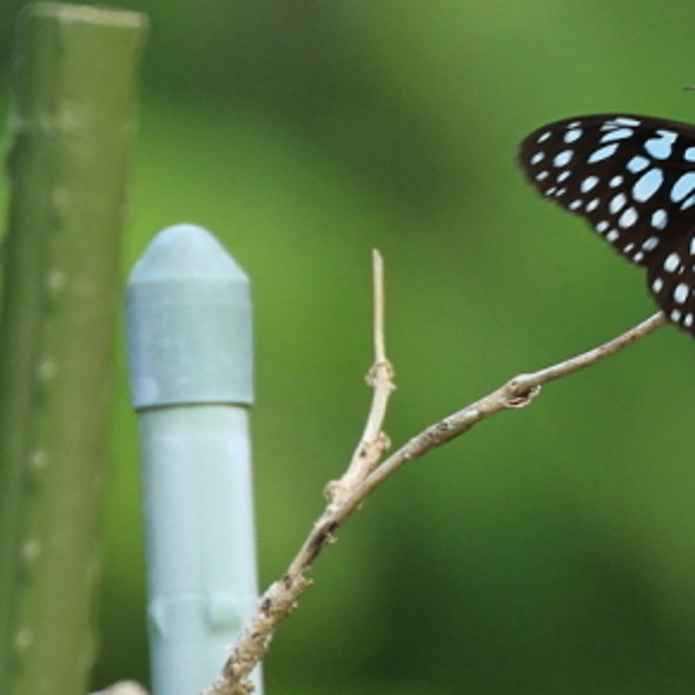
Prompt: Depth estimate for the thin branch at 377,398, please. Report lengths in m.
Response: 0.435 m

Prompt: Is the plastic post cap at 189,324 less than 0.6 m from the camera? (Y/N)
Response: Y

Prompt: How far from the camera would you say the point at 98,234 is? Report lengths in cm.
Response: 32.7 cm

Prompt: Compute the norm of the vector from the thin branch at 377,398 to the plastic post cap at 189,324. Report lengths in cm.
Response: 3.8 cm

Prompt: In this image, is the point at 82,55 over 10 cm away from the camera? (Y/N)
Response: Y

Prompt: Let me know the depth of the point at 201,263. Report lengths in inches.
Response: 18.1 in

